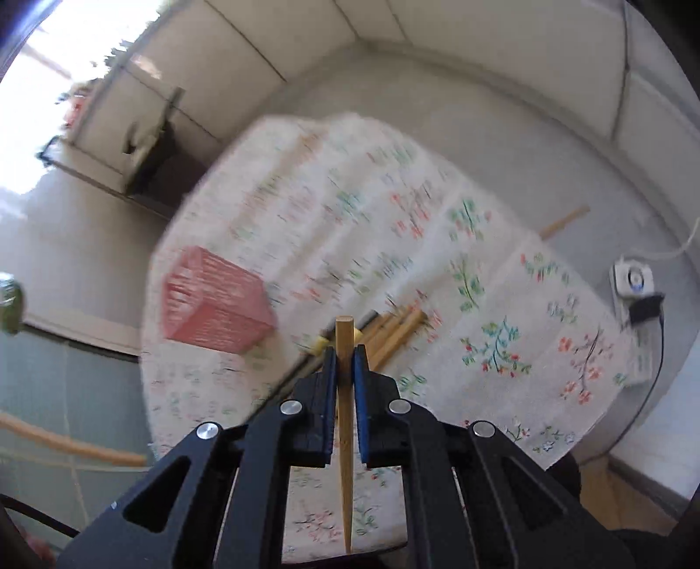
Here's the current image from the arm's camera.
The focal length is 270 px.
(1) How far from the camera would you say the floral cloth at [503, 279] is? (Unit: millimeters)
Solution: ~183 mm.
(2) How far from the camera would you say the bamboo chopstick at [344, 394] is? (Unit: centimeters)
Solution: ~11.6 cm.
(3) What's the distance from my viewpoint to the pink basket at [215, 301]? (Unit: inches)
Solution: ~8.3 in.
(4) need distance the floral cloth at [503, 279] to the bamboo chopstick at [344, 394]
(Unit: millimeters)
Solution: ~150 mm.
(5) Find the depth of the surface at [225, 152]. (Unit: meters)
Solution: ~1.066 m.
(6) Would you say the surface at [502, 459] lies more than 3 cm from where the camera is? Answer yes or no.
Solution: Yes.
